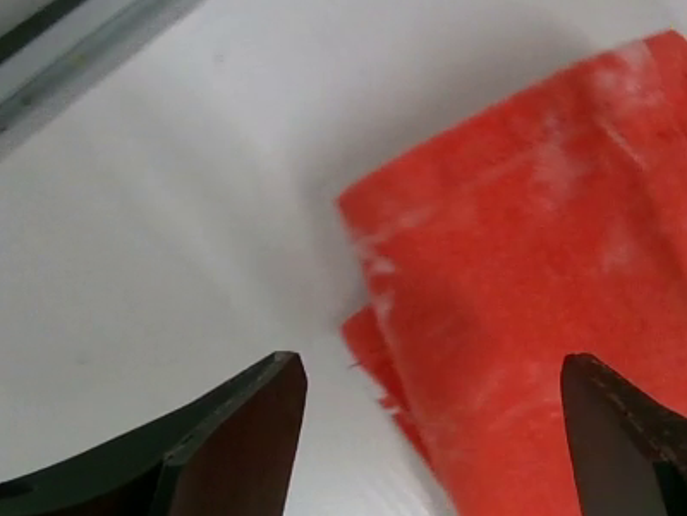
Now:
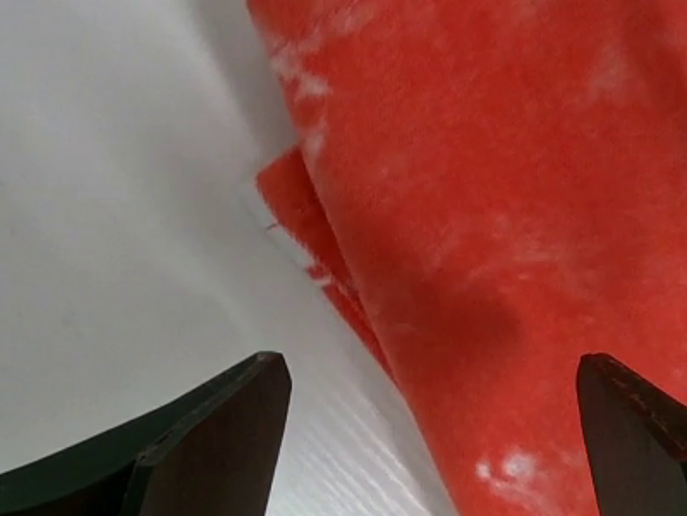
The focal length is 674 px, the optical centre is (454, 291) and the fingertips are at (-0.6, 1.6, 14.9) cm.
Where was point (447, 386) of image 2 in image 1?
[491, 505]
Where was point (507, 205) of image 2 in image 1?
[538, 355]
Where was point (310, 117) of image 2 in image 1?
[381, 287]
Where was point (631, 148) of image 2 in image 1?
[640, 310]
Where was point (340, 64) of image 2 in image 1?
[403, 249]
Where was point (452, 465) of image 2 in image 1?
out of view
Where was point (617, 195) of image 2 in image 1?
[631, 347]
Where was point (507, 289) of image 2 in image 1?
[540, 425]
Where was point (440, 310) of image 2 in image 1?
[483, 440]
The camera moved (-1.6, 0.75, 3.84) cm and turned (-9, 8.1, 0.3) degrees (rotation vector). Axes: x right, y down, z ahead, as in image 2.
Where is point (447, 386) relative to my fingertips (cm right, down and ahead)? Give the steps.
Same point in image 1: (491, 505)
Lens distortion: small
With the camera's turn undone = (491, 505) rotated by (9, -8.1, -0.3) degrees = (397, 393)
Parallax in x = 397 - 447 = -50 px
Pixels from centre = 397 - 454 = -57 px
Depth = (focal length * move right - pixels from centre * move ahead) / parallax = (674 * (-1.6) - (-57) * 3.84) / (-50) = (-1078.4 - (-218.88)) / (-50) = -859.52 / (-50) = 17.2 cm
Right of the camera = (x - centre x) * depth / focal length = (447 - 454) * 17.2 / 674 = -0.2 cm
Down from the camera = (y - centre y) * depth / focal length = (386 - 291) * 17.2 / 674 = 2.4 cm
Offset = (right, down, depth) - fingertips = (-0.2, 2.4, 17.2) - (-0.6, 1.6, 14.9) = (0.4, 0.8, 2.3) cm
Between the fingers? no
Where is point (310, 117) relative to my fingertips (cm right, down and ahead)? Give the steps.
Same point in image 1: (381, 287)
Lens distortion: small
With the camera's turn undone = (381, 287) rotated by (9, -8.1, -0.3) degrees = (280, 179)
Parallax in y = 179 - 117 = 62 px
Pixels from centre = 179 - 291 = -112 px
Depth = (focal length * move down - pixels from centre * move ahead) / parallax = (674 * 0.75 - (-112) * 3.84) / 62 = (505.5 - (-430.08)) / 62 = 935.58 / 62 = 15.1 cm
Right of the camera = (x - centre x) * depth / focal length = (310 - 454) * 15.1 / 674 = -3.2 cm
Down from the camera = (y - centre y) * depth / focal length = (117 - 291) * 15.1 / 674 = -3.9 cm
Offset = (right, down, depth) - fingertips = (-3.2, -3.9, 15.1) - (-0.6, 1.6, 14.9) = (-2.6, -5.5, 0.2) cm
Between the fingers? no
